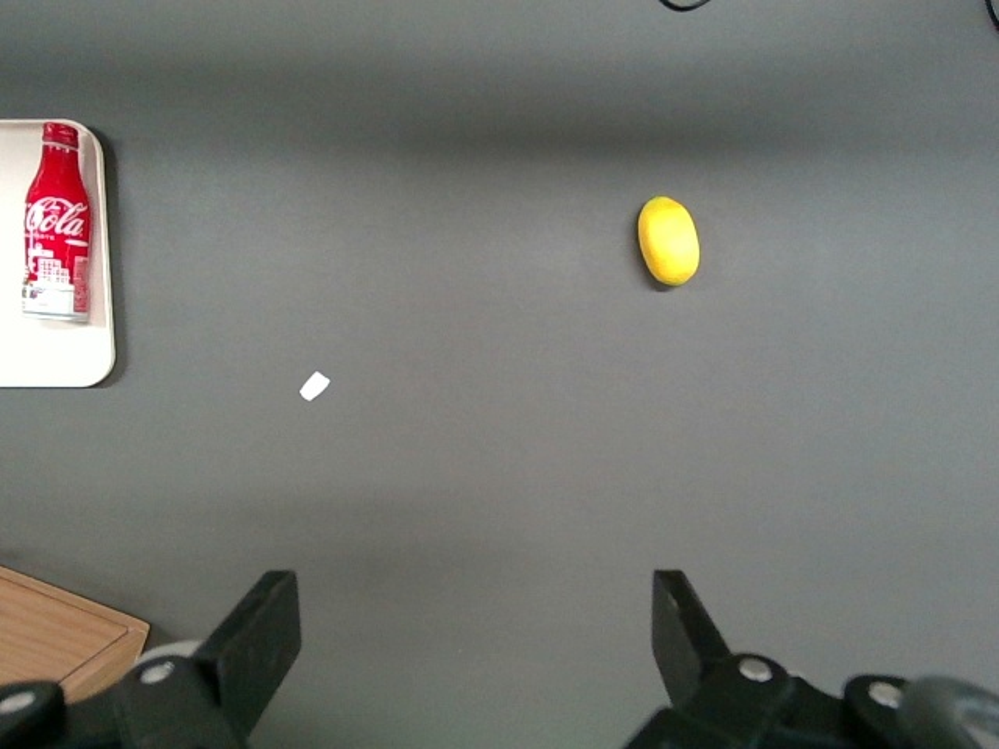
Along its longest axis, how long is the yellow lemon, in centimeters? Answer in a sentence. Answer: Based on the photo, the length of the yellow lemon is estimated at 7.5 cm.
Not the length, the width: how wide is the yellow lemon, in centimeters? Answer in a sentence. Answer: Side to side, the width of the yellow lemon is about 4.8 cm.
